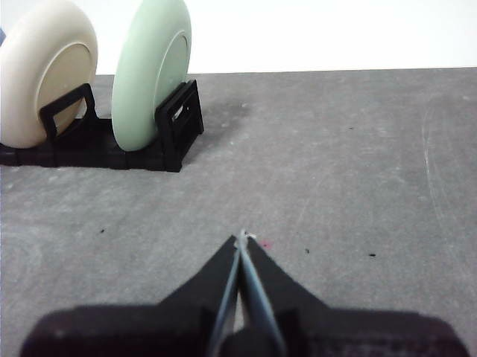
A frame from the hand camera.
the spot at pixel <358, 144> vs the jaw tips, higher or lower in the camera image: Higher.
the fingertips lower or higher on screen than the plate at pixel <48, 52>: Lower.
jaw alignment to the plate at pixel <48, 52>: 213 millimeters to the left, 67 millimeters up.
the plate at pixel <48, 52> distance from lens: 369 millimeters.
